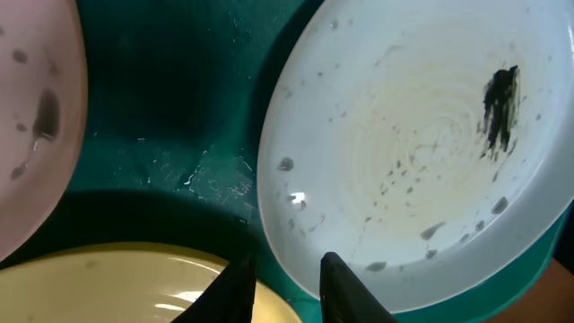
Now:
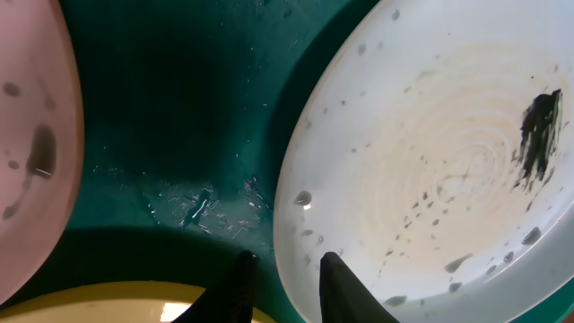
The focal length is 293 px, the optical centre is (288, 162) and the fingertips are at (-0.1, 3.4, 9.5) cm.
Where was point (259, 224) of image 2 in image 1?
[246, 189]
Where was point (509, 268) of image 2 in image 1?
[479, 236]
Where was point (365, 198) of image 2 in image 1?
[343, 166]
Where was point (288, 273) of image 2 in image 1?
[275, 237]
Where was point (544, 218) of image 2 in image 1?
[510, 188]
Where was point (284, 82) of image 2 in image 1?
[266, 55]
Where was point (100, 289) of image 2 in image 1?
[99, 247]
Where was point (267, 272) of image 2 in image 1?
[255, 236]
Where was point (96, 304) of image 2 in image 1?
[95, 258]
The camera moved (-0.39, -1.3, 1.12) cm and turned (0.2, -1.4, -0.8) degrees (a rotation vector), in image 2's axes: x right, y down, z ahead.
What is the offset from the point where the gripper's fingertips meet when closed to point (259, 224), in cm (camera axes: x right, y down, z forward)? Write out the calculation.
In image 1: (246, 189)
Lens distortion: small
With the camera's turn undone = (246, 189) rotated by (-0.2, 1.4, 0.8) degrees = (253, 189)
Disparity in y = 189 - 224 = -35 px
Pixels from centre = 189 - 162 = 27 px
Depth = (focal length * move down - pixels from centre * move ahead) / disparity = (293 * (-1.3) - 27 * 1.12) / (-35) = (-380.9 - 30.24) / (-35) = -411.14 / (-35) = 11.7 cm
Right of the camera = (x - centre x) * depth / focal length = (259 - 288) * 11.7 / 293 = -1.2 cm
Down from the camera = (y - centre y) * depth / focal length = (224 - 162) * 11.7 / 293 = 2.5 cm
Offset = (right, down, depth) - fingertips = (-1.2, 2.5, 11.7) - (-0.1, 3.4, 9.5) = (-1.1, -0.9, 2.2) cm
If I closed now, would that point be between the fingertips? no
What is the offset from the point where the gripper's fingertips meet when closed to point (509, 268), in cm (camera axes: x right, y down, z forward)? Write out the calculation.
In image 1: (479, 236)
Lens distortion: small
With the camera's turn undone = (479, 236) rotated by (-0.2, 1.4, 0.8) degrees = (488, 241)
Disparity in y = 241 - 268 = -27 px
Pixels from centre = 241 - 162 = 79 px
Depth = (focal length * move down - pixels from centre * move ahead) / disparity = (293 * (-1.3) - 79 * 1.12) / (-27) = (-380.9 - 88.48) / (-27) = -469.38 / (-27) = 17.4 cm
Right of the camera ≈ 13.4 cm
Down from the camera ≈ 6.4 cm
Offset = (right, down, depth) - fingertips = (13.4, 6.4, 17.4) - (-0.1, 3.4, 9.5) = (13.5, 3.0, 7.9) cm
If I closed now, would that point be between the fingertips? no
